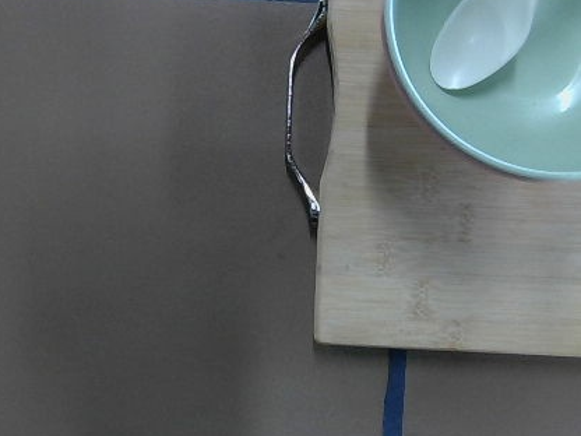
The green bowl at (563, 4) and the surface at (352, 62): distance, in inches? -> Around 4.0 inches.
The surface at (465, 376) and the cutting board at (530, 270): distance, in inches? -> Around 2.5 inches.
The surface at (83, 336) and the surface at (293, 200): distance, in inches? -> Around 5.1 inches.
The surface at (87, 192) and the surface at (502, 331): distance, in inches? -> Around 8.7 inches.
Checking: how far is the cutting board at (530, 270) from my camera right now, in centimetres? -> The depth is 31.9 centimetres.
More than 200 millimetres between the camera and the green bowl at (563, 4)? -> yes
